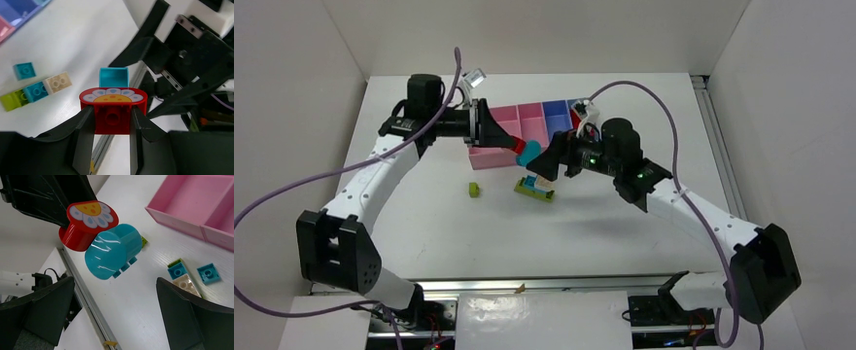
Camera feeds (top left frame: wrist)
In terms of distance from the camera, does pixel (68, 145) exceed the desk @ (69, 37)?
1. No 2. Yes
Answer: 1
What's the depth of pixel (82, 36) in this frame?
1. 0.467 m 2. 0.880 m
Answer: 1
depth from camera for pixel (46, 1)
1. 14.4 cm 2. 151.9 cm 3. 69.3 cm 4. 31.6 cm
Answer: 4
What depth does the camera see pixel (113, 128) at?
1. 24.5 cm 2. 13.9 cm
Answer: 2
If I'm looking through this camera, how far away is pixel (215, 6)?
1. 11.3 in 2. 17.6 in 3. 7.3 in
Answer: 3
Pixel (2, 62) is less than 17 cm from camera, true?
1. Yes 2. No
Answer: 2
